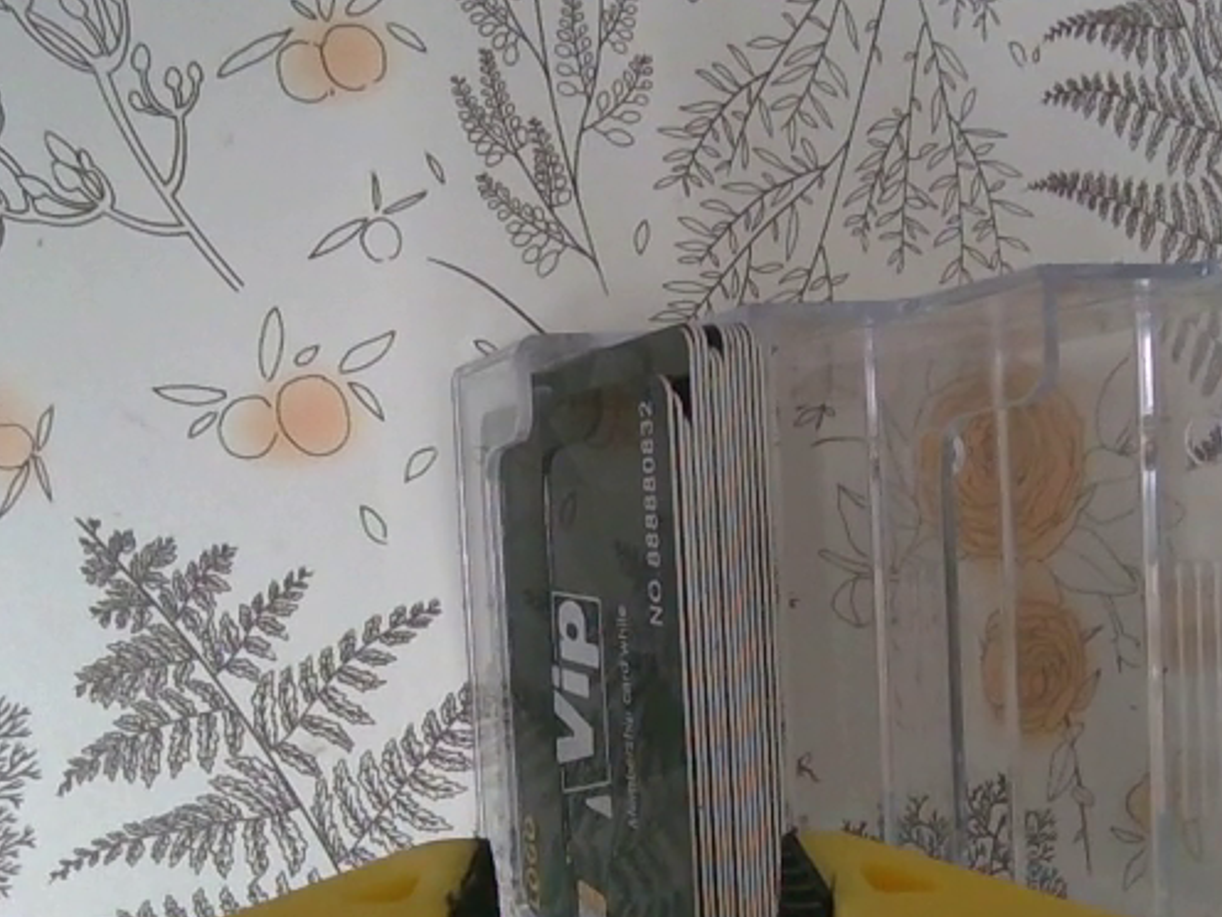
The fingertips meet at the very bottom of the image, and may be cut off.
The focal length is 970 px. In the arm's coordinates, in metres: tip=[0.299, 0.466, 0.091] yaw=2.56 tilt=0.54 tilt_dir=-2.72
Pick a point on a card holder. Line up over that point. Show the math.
Card holder: pixel (1068, 639)
Where the gripper would land: (532, 761)
Offset right in the picture: about 0.114 m
Offset up in the picture: about 0.010 m
Picture right, in the arm's axes = (cos(yaw), sin(yaw)) = (cos(2.56), sin(2.56)) = (-0.836, 0.549)
Picture up, in the arm's axes = (-sin(yaw), cos(yaw)) = (-0.549, -0.836)
Move = offset right * picture right + offset up * picture up = 0.114 * (-0.836, 0.549) + 0.010 * (-0.549, -0.836) = (-0.101, 0.054) m
Target = tip + move = (0.299, 0.466) + (-0.101, 0.054) = (0.198, 0.520) m
Distance to move = sqrt((-0.101)^2 + 0.054^2) = 0.115 m
Lined up before moving (within 0.02 m)? 0.115 >= 0.02, so no
